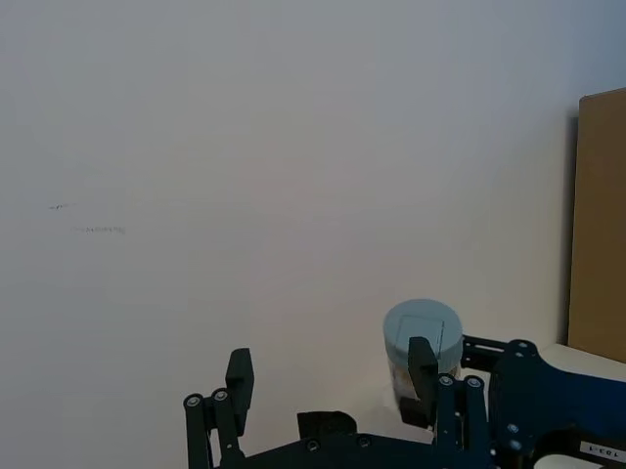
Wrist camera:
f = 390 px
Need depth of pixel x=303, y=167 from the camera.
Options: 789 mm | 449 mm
449 mm
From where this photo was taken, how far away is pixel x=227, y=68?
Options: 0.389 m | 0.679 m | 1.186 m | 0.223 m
0.389 m
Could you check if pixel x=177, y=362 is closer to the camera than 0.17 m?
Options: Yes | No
No
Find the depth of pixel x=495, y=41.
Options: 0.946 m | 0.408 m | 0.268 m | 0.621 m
0.621 m
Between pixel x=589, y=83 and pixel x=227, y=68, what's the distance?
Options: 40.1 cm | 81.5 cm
81.5 cm
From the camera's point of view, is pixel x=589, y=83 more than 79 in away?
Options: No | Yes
No
